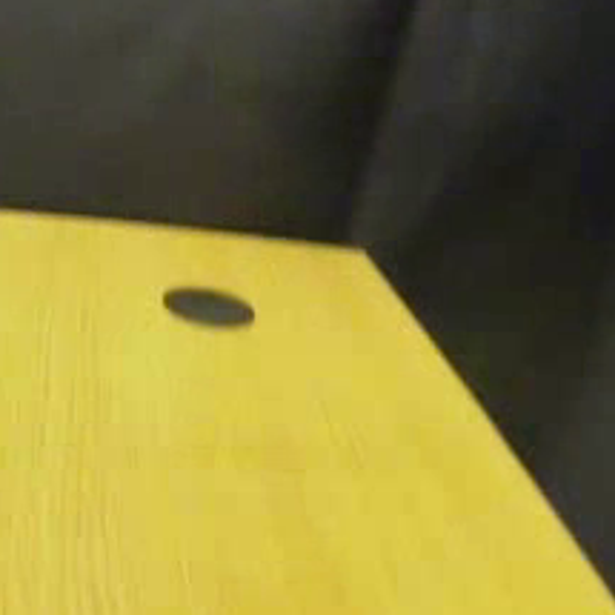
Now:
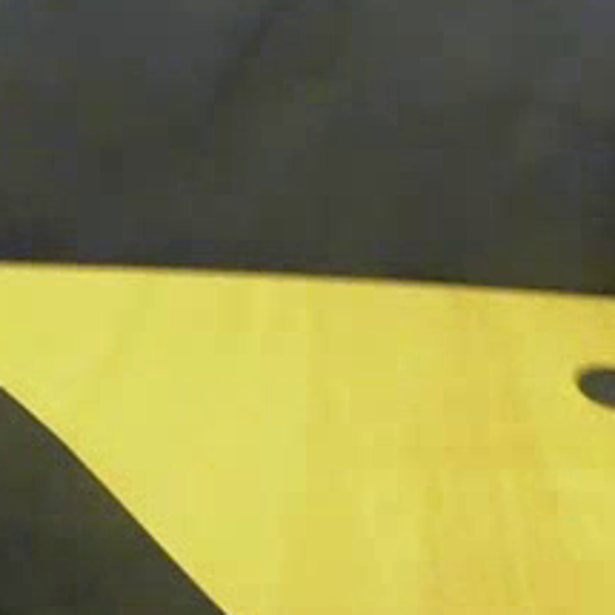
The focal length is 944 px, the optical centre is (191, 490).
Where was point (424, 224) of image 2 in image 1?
[35, 159]
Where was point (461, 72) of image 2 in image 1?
[88, 6]
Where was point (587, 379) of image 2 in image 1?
[177, 297]
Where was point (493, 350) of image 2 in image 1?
[82, 270]
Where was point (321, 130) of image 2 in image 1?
out of view
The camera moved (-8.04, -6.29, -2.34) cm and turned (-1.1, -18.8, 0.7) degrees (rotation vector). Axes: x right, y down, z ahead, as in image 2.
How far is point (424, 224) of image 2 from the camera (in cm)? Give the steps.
Same point in image 1: (35, 159)
Lens distortion: too large to triangulate
Estimated depth ≈ 68.4 cm
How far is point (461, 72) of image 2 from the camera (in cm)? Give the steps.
Same point in image 1: (88, 6)
Lens distortion: too large to triangulate
Estimated depth ≈ 60.8 cm
